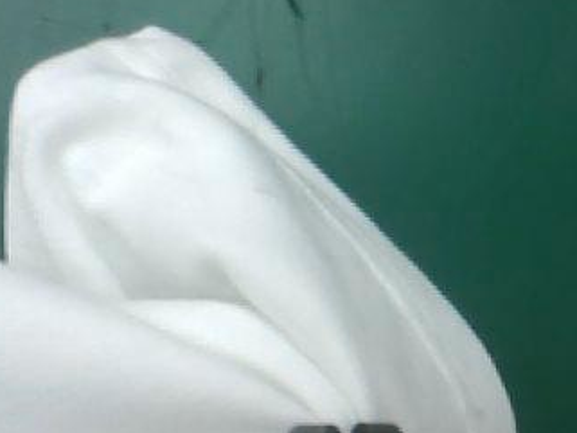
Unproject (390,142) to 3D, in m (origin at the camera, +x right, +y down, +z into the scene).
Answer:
(0.024, -0.017, 0.209)

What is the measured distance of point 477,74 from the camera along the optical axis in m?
0.216

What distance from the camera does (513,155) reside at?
217 mm

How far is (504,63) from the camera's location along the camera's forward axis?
21.9 cm

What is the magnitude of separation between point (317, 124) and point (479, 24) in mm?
50

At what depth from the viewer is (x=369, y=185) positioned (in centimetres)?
20.6

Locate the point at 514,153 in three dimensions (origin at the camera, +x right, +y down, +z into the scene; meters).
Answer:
(0.056, -0.016, 0.218)

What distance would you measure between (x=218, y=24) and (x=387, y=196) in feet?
0.179

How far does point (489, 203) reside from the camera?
0.215m

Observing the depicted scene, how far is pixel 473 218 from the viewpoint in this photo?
0.213 m

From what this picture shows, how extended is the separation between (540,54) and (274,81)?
7.0 centimetres

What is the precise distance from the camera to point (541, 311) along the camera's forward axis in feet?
0.710

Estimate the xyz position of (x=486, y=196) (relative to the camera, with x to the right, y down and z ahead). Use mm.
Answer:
(48, -5, 214)

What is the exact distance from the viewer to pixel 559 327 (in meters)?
0.218

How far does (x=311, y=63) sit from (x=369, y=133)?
0.068 ft

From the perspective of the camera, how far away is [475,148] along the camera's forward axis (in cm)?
21.5

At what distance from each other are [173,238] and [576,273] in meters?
0.113
